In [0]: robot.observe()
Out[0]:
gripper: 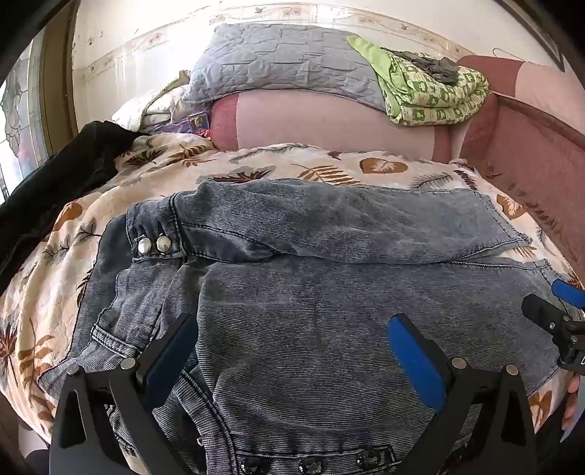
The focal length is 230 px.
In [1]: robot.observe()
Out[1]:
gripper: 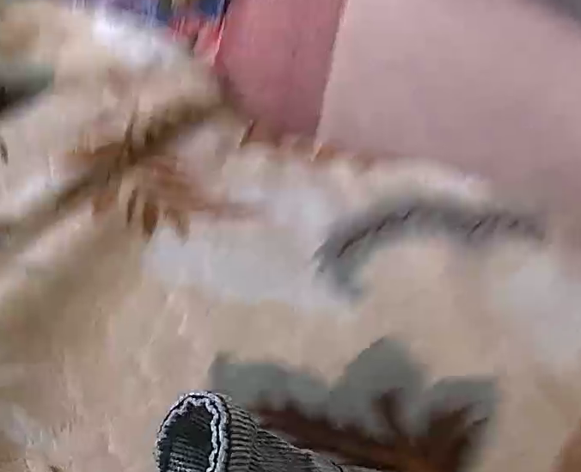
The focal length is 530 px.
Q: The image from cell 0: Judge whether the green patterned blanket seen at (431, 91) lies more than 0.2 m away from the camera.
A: Yes.
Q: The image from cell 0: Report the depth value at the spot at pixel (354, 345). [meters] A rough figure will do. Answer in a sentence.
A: The camera depth at the spot at pixel (354, 345) is 0.13 m.
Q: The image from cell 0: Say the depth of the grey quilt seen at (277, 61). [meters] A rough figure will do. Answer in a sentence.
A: The camera sees the grey quilt seen at (277, 61) at a depth of 0.45 m.
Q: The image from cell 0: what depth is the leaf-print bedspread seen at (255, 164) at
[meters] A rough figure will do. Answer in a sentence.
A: By my estimate, the leaf-print bedspread seen at (255, 164) is 0.43 m from the camera.
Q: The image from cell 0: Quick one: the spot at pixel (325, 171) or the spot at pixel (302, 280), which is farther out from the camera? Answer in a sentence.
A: Checking the spot at pixel (302, 280) against the spot at pixel (325, 171), the farther from the camera turns out to be the spot at pixel (325, 171).
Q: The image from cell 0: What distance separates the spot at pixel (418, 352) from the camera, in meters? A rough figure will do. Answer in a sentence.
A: Relative to the camera, the spot at pixel (418, 352) sits at a depth of 0.07 m.
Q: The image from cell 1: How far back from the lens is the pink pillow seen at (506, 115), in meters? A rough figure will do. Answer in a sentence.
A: Looking through the camera, the pink pillow seen at (506, 115) is about 0.40 m away.
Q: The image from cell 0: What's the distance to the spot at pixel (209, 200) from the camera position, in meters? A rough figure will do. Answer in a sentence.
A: The camera is separated from the spot at pixel (209, 200) by 0.19 m.
